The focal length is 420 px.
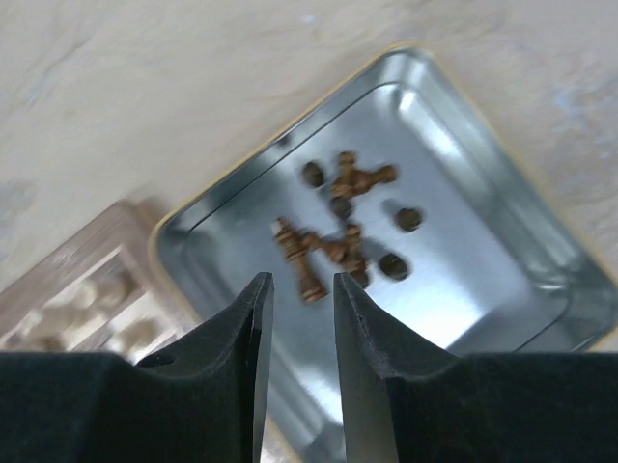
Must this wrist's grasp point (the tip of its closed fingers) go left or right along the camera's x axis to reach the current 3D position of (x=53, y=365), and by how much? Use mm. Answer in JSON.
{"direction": "left", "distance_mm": 18}

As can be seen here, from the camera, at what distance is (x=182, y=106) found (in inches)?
11.02

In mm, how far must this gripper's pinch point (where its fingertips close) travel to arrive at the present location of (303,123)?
118

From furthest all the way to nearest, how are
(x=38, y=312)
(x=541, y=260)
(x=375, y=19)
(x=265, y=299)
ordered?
(x=375, y=19) → (x=541, y=260) → (x=38, y=312) → (x=265, y=299)

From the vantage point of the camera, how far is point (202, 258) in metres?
0.270

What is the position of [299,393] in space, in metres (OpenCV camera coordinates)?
(-0.006, 0.100, 0.258)

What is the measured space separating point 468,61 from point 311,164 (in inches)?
4.78

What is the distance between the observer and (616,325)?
198mm

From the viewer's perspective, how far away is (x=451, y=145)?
0.262m

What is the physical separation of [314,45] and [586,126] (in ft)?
0.589

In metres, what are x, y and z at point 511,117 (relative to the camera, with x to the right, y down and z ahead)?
(0.127, -0.072, 0.264)

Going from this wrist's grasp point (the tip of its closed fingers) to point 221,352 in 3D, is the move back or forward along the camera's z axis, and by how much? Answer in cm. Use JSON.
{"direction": "back", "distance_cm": 7.2}

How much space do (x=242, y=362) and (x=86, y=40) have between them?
0.297 meters

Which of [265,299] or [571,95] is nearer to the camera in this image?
[265,299]

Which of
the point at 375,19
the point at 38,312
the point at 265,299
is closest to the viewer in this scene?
the point at 265,299

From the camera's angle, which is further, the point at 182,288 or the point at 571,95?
the point at 571,95

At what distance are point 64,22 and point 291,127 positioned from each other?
0.635ft

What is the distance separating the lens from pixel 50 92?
0.943 feet

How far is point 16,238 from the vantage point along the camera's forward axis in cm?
28.3

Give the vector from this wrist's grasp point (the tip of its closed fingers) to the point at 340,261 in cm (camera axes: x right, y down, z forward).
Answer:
(2.1, 0.0, 10.0)

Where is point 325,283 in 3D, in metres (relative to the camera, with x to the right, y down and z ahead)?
(0.011, 0.033, 0.264)

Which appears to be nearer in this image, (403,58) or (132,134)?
(403,58)

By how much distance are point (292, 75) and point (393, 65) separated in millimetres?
71

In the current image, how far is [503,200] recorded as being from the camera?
0.842 ft

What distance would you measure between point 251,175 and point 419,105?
4.49 inches

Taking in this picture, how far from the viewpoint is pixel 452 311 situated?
0.257 metres

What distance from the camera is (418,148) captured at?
264 mm
